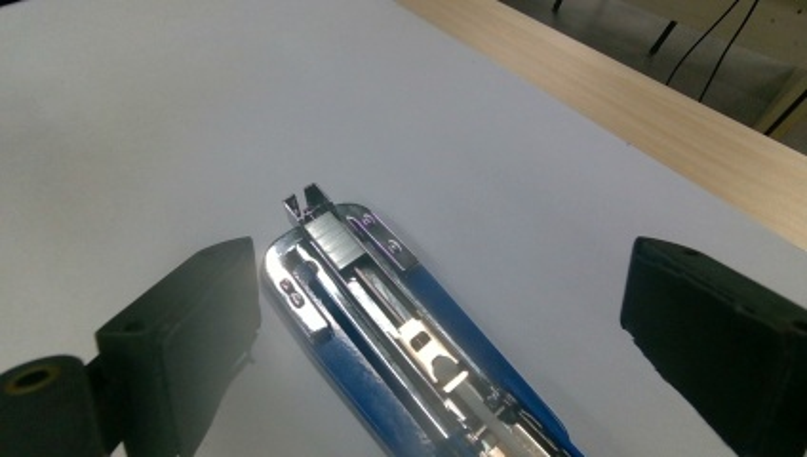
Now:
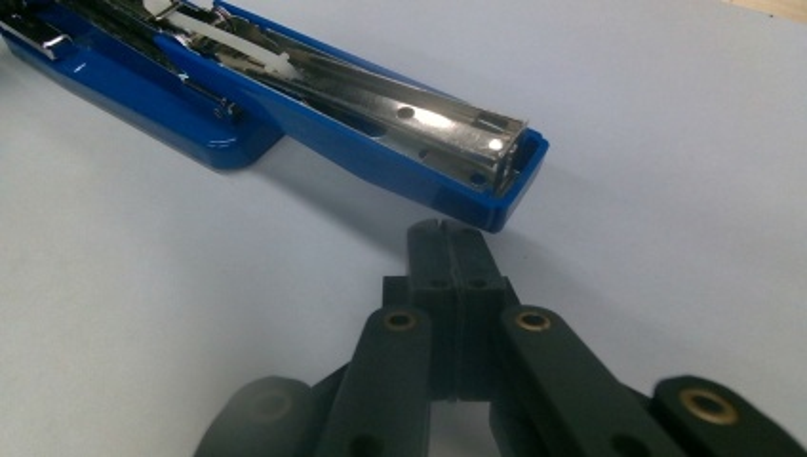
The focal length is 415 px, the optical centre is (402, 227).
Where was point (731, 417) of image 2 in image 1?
on the gripper
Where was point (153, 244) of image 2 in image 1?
out of view
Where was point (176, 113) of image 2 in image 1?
out of view
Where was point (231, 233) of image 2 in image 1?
out of view
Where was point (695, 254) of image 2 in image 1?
out of view
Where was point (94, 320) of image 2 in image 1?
out of view
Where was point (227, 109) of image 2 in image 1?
out of view
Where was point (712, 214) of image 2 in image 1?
out of view
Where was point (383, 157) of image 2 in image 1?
out of view
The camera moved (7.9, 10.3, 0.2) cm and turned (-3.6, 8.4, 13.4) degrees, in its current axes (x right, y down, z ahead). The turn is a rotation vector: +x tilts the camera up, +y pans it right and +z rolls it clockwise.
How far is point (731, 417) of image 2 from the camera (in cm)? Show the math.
Same point in image 1: it moves with the camera, so can't triangulate
Estimated depth ≈ 4.9 cm
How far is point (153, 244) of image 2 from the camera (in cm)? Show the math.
Same point in image 1: out of view, so can't triangulate
Estimated depth ≈ 12.1 cm
